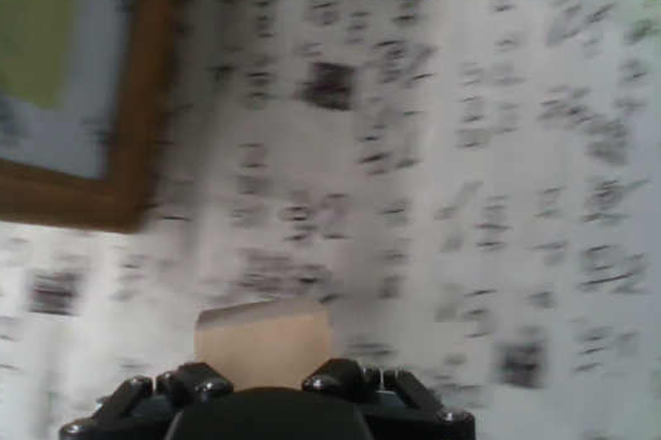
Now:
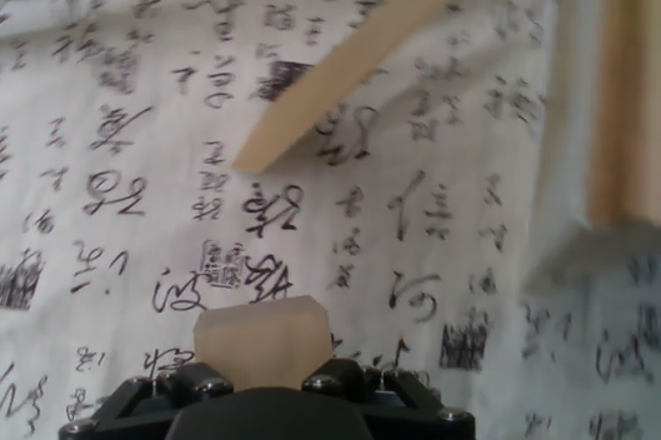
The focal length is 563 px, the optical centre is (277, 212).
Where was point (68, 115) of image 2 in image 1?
out of view
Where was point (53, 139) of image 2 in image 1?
out of view
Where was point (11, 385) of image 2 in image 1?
out of view
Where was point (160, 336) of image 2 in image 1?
out of view
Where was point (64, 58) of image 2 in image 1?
out of view
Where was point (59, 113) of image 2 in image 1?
out of view
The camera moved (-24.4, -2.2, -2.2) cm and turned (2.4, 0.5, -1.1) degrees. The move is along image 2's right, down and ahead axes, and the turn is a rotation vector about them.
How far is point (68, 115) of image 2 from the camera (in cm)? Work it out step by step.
Match in image 1: out of view, so can't triangulate
Depth by eye ~ 39.1 cm
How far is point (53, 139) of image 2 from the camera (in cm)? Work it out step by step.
Match in image 1: out of view, so can't triangulate
Depth by eye ~ 39.0 cm
